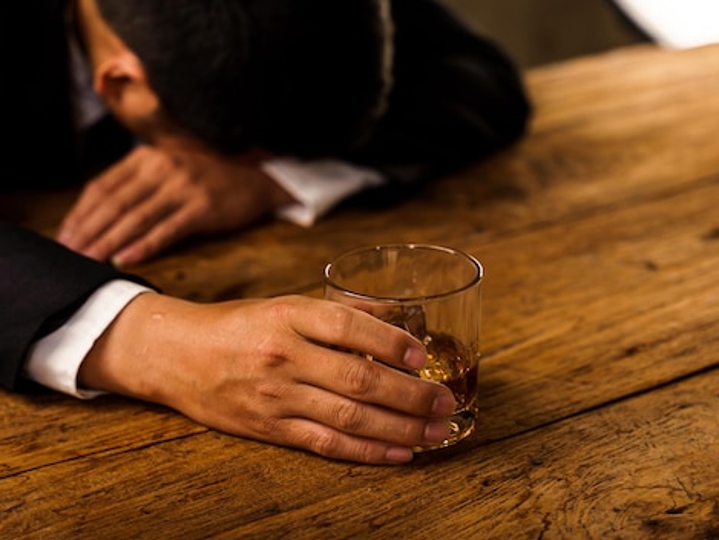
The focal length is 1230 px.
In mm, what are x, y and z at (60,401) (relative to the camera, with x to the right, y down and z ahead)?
(-243, 107, 1006)

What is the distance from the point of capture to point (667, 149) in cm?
156

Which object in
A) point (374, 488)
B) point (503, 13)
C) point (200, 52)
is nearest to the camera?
point (374, 488)

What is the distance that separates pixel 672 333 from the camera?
3.53 feet

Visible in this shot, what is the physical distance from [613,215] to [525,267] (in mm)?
183

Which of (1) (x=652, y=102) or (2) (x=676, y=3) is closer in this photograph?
(1) (x=652, y=102)

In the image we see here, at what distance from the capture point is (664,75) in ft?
6.08

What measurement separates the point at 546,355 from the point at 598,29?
215 centimetres

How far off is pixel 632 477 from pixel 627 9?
2.22m

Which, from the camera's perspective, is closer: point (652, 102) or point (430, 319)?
point (430, 319)

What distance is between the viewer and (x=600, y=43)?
305 cm

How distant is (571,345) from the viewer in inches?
41.9

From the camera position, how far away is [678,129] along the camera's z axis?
1632 mm

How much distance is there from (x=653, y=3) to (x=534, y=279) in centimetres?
190

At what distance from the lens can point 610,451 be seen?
2.93 feet

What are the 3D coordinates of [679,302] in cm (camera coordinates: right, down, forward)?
(30, 3, 114)

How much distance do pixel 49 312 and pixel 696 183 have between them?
0.79 meters

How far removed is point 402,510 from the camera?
0.84m

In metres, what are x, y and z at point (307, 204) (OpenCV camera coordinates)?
(-0.06, -0.07, 1.39)

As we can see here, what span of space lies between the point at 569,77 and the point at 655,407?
1.02 metres

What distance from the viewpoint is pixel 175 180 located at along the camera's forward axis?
1367 millimetres

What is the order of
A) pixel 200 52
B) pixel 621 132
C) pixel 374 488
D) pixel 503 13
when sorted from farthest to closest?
pixel 503 13, pixel 621 132, pixel 200 52, pixel 374 488

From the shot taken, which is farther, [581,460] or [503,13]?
[503,13]
